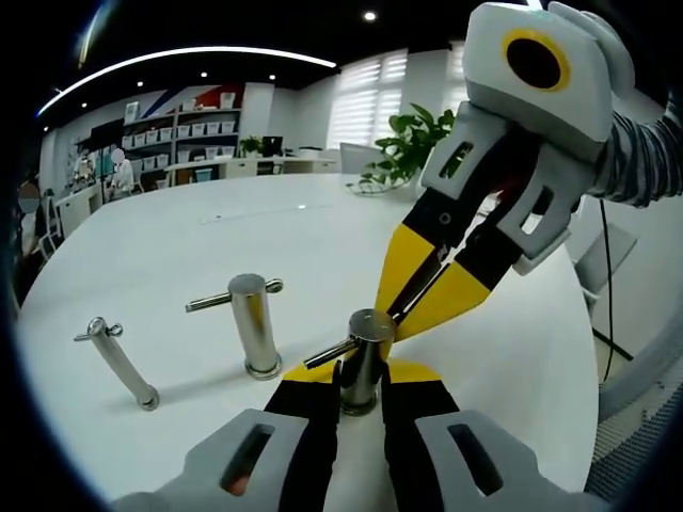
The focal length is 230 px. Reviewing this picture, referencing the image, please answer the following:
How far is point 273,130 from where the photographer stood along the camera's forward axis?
441.3cm

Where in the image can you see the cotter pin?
(330, 352)

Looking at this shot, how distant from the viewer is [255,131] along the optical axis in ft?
13.625

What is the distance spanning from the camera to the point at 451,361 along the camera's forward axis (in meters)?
0.151

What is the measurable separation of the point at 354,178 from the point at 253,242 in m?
0.900

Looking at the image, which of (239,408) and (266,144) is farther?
(266,144)

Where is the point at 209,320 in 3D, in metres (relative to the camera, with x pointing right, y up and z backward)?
(-0.119, -0.049, -0.153)

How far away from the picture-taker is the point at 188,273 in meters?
0.202

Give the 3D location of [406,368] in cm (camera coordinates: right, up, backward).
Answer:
(2.3, -4.9, -9.3)

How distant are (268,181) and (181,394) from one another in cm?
80.8

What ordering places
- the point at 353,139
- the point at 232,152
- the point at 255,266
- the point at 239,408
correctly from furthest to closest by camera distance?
the point at 232,152 → the point at 353,139 → the point at 255,266 → the point at 239,408

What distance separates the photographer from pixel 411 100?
240.0 centimetres

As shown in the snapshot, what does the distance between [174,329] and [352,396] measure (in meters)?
0.149

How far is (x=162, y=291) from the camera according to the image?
0.167 m

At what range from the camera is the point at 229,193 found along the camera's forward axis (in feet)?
1.839

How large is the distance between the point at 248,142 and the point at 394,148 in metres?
2.915

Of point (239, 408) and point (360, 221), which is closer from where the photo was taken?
point (239, 408)

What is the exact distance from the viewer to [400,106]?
100.95 inches
